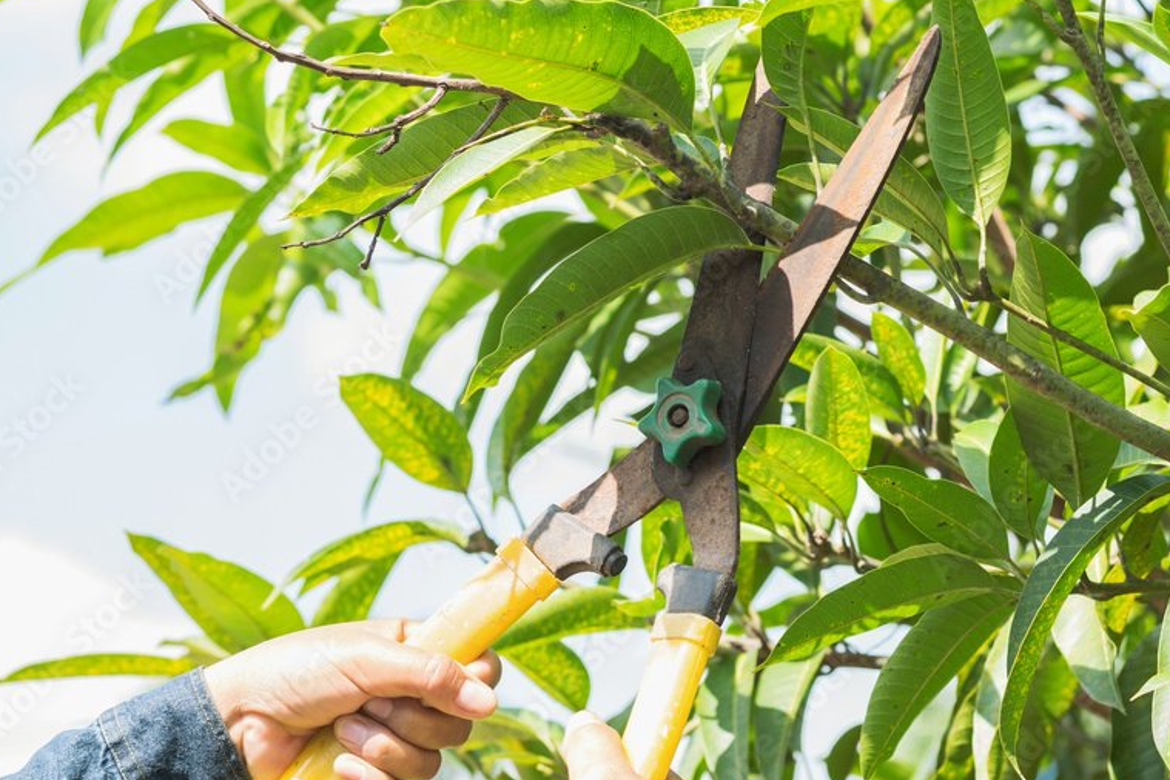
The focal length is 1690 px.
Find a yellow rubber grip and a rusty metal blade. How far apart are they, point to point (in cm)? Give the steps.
Yellow rubber grip: at (312, 769), depth ≈ 71.2 cm
Rusty metal blade: at (723, 347), depth ≈ 70.2 cm
Gap across the image ≈ 24.8 cm
Depth gap = 71.2 - 70.2 = 1.0 cm
Total distance = √(gap across the image² + depth gap²) = √(24.8² + 1.0²) = 24.8 cm
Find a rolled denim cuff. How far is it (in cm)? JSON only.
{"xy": [181, 766], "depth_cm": 74.7}
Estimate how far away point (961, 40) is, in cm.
66.7
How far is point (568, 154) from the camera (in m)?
0.642
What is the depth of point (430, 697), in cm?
70.4
